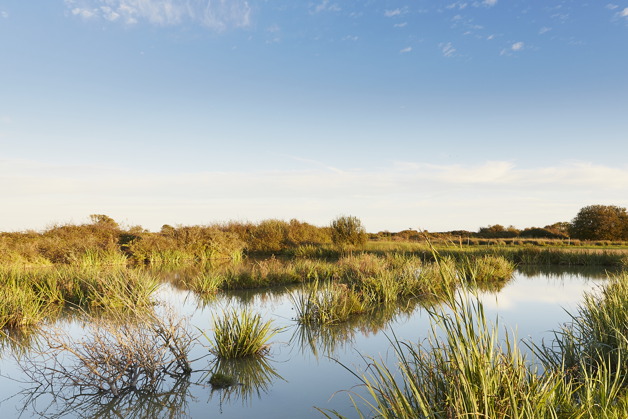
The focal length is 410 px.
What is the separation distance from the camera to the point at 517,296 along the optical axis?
1058 cm

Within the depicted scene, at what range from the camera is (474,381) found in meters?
2.19

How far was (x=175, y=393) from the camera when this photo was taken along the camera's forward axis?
481cm

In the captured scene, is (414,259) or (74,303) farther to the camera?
(414,259)

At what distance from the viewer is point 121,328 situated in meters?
4.84

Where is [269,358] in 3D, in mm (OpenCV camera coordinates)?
(-639, 2248, 6041)

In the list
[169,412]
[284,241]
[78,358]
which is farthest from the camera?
[284,241]

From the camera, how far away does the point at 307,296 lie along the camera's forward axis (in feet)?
28.5

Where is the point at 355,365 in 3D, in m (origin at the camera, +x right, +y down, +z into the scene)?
(0.58, 2.12, 5.35)

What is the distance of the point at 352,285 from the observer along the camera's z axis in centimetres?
1042

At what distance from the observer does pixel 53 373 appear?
505 cm

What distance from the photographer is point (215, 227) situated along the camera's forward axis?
2732 cm

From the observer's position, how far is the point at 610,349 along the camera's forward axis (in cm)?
428

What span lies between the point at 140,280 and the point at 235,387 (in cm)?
456

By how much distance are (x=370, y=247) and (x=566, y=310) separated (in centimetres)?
1895

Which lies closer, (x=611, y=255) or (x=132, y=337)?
(x=132, y=337)

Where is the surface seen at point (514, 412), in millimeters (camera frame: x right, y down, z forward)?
(1041, 1051, 1973)

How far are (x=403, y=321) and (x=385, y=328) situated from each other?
1.81ft

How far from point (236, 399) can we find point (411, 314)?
494 centimetres

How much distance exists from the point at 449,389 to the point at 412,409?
25 centimetres

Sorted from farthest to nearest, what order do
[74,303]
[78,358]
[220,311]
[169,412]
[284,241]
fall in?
1. [284,241]
2. [74,303]
3. [220,311]
4. [78,358]
5. [169,412]

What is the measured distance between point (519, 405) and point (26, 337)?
26.3 ft
